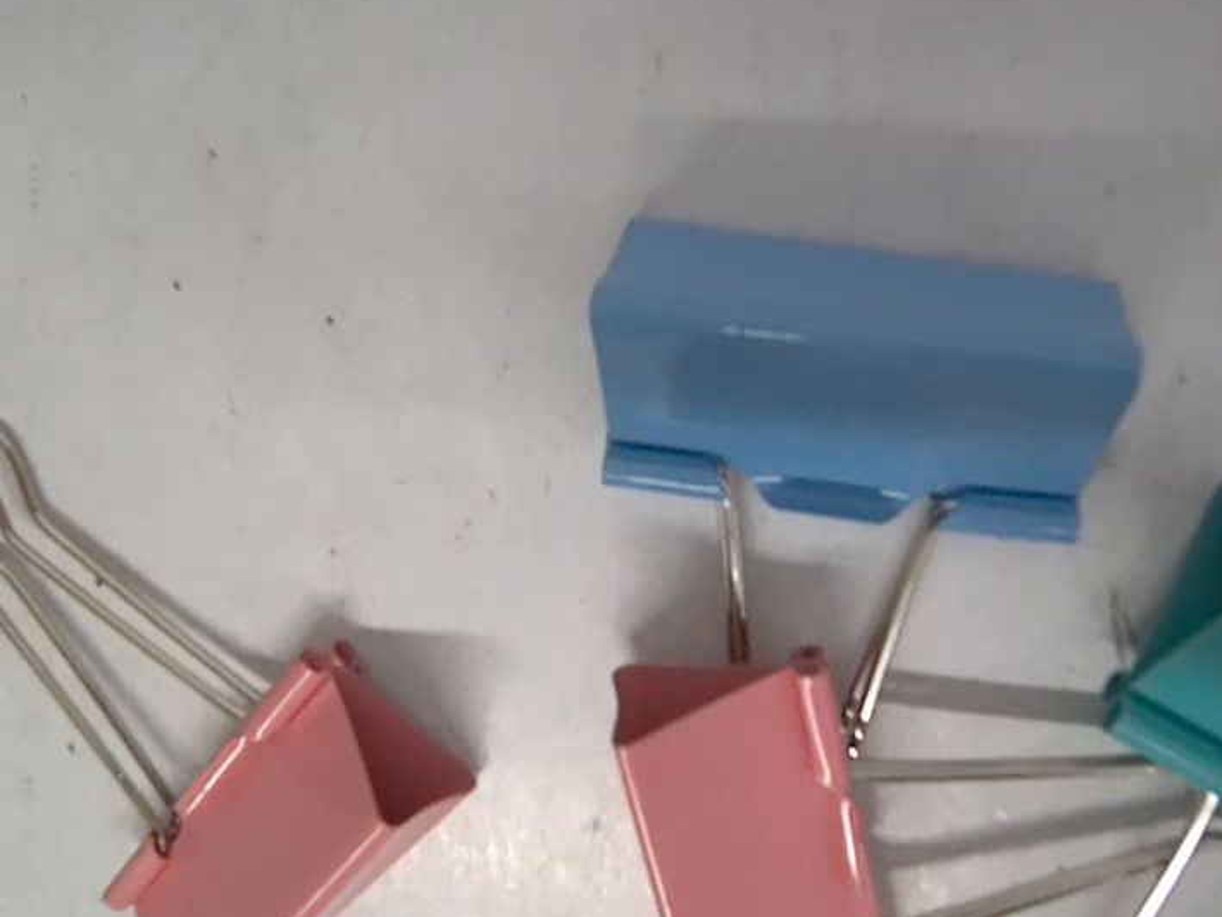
If a card slides sideways across the lens and the pink binder clip at column 330, row 781 is still visible after the blue clip at column 869, row 380 is hidden, which side did the card come from, left or right?
=> right
If a cloth is pulled across the picture starting from the right edge, which gets covered first: the blue clip at column 869, row 380 or the pink binder clip at column 330, row 781?
=> the blue clip
